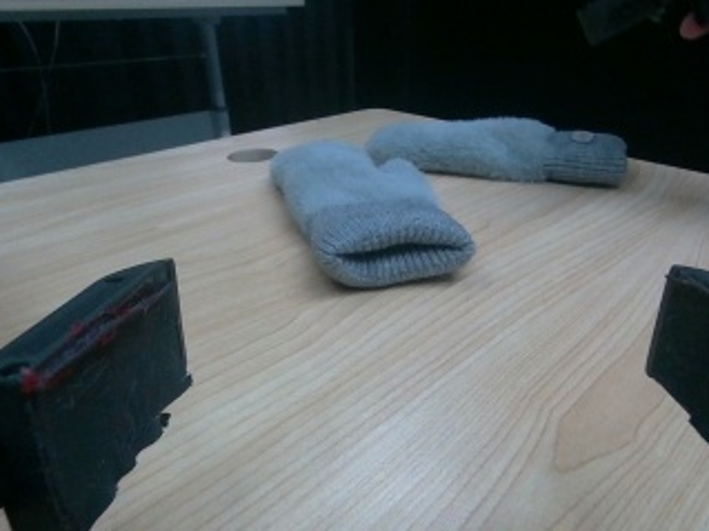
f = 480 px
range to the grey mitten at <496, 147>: 15.7 in.
